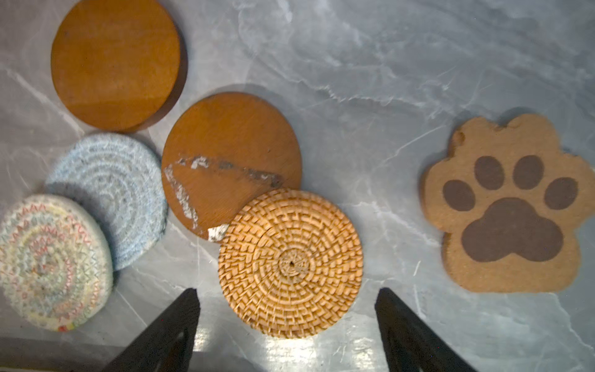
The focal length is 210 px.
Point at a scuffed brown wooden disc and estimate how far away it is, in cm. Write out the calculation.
Position in the image: (232, 157)
Edges: (167, 199), (285, 120)
Apparent size = sqrt((285 - 167)^2 + (199 - 120)^2) = 142 px
Real size ≈ 10.8 cm
Distance from the camera = focal length * real size / apparent size = 210 * 10.8 / 142 = 16.0 cm
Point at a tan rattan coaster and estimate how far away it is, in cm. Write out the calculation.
Position in the image: (292, 259)
Edges: (258, 329), (324, 198)
Apparent size = sqrt((324 - 258)^2 + (329 - 198)^2) = 147 px
Real size ≈ 10.6 cm
Distance from the camera = focal length * real size / apparent size = 210 * 10.6 / 147 = 15.1 cm
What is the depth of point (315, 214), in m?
0.151
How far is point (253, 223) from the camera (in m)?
0.152
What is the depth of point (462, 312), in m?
0.158
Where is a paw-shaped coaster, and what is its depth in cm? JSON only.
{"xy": [509, 195], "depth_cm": 15.1}
